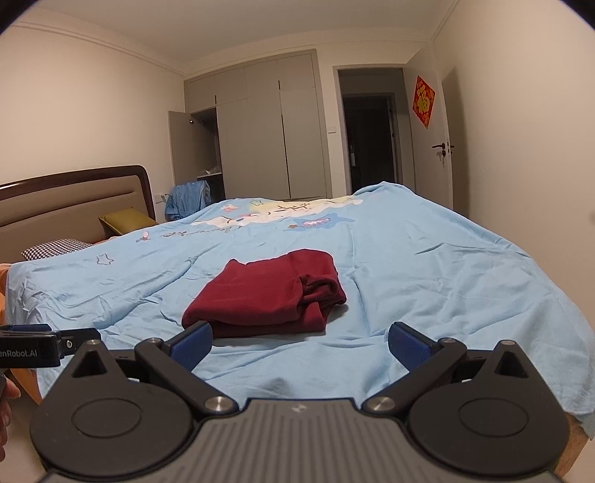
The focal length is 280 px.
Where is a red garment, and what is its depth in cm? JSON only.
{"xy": [288, 294], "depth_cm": 39.5}
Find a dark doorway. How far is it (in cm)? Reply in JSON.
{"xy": [368, 116], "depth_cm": 415.5}
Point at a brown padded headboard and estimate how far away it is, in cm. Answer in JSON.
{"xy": [65, 217], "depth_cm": 135.7}
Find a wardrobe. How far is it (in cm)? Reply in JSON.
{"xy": [253, 119], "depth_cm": 299.1}
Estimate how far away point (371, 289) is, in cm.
48.0
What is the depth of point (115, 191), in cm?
187.6
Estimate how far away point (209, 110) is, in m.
3.083
